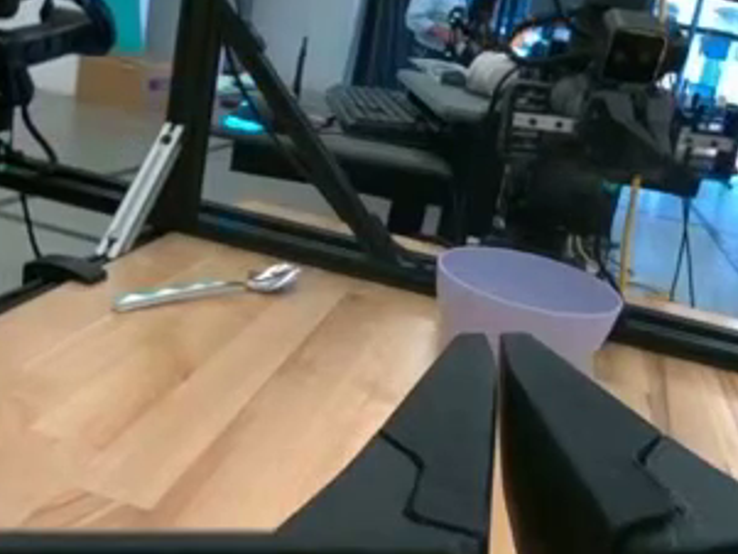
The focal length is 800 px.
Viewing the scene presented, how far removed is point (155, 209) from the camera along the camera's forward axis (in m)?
0.81

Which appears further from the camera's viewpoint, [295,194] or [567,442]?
[295,194]

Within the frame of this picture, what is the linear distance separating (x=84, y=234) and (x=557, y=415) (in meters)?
0.78

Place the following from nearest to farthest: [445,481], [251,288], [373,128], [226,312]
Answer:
[445,481]
[226,312]
[251,288]
[373,128]

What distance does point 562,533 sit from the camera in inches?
2.96

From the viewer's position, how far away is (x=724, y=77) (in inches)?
196.78

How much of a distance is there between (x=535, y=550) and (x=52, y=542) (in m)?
0.06

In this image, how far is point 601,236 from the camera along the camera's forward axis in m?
0.73

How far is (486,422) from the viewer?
0.08 m

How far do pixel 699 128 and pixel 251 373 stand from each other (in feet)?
1.22

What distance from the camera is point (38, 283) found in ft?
2.10

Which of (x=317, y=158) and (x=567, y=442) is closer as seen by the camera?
(x=567, y=442)

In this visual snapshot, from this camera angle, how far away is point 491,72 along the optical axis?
1282 mm

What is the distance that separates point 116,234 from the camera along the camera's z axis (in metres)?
0.74

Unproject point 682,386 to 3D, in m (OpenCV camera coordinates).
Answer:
(0.273, 0.094, 0.677)

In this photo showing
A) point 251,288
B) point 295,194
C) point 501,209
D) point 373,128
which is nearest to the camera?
point 251,288

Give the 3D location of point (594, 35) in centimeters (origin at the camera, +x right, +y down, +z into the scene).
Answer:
(17.9, -19.1, 60.9)

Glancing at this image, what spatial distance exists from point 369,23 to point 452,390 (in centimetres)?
530.7

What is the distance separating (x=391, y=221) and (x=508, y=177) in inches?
15.17

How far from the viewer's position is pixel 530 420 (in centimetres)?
8.4

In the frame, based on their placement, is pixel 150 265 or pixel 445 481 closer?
pixel 445 481

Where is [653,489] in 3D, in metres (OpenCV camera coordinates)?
(0.023, 0.017, 0.064)

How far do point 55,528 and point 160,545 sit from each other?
15.23 inches
